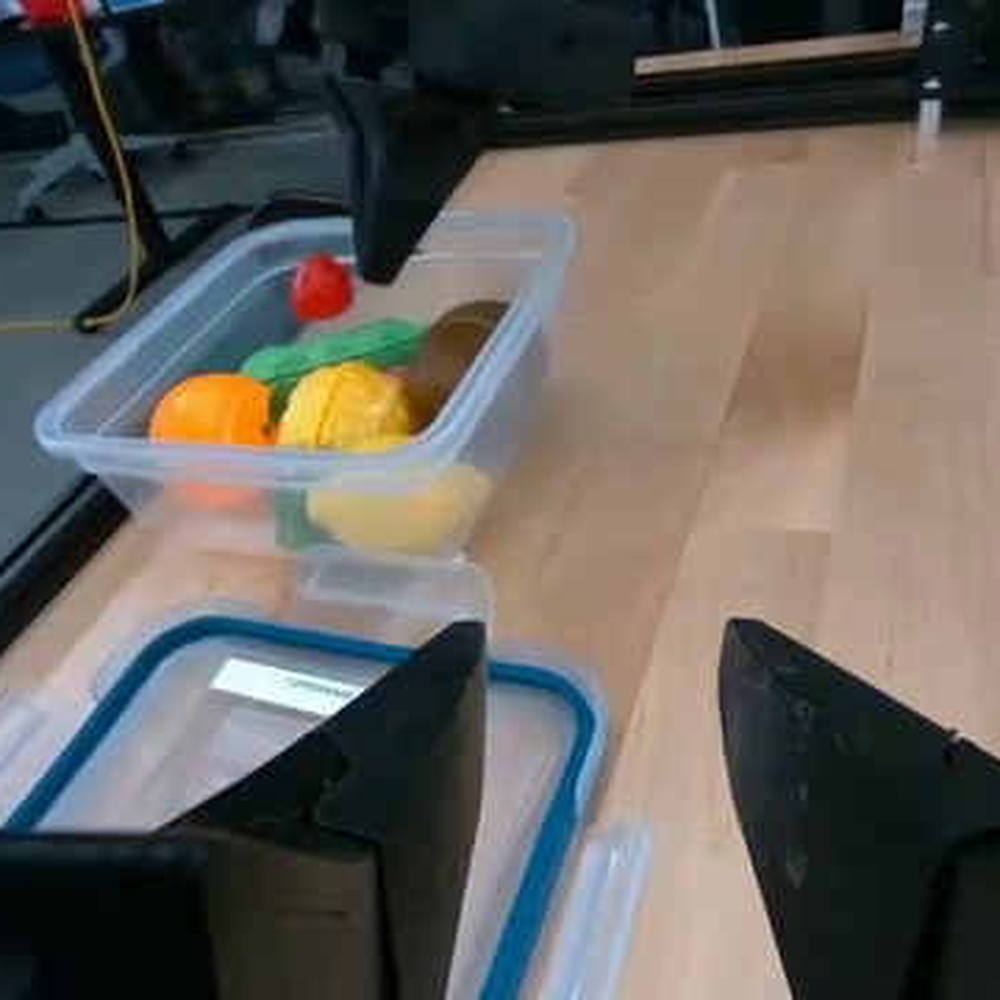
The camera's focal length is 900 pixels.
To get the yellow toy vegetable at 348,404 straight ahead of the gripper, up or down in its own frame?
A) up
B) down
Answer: B
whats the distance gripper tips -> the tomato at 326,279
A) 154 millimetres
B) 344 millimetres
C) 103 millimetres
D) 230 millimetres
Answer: B
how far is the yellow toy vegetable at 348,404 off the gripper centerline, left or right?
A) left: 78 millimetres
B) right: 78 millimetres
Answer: A
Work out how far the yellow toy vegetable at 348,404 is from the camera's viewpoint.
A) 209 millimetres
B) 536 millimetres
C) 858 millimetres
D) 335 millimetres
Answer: D
